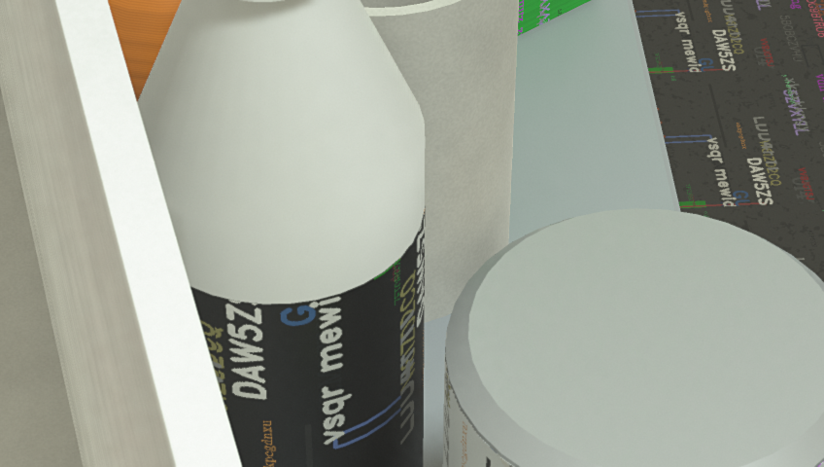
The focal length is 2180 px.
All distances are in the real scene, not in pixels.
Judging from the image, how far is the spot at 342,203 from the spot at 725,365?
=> As the crow flies, the spot at 342,203 to the spot at 725,365 is 7.3 cm.
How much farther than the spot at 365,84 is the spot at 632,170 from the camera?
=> The spot at 632,170 is more remote from the camera than the spot at 365,84 by 20.0 cm.
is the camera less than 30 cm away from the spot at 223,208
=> no
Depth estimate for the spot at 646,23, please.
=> Looking through the camera, the spot at 646,23 is about 214.3 cm away.
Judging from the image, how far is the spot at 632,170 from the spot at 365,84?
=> Measured point to point, the spot at 632,170 and the spot at 365,84 are 21.1 cm apart.
